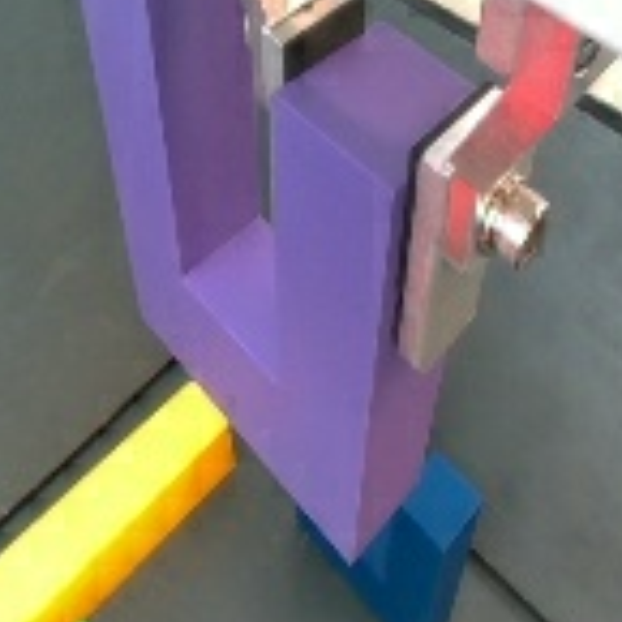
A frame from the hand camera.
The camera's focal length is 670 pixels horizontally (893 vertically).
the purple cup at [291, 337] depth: Purple cup not found.
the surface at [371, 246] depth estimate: 13 cm.
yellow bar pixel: [70, 576]
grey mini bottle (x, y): Not found.
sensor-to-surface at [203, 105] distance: 18 cm.
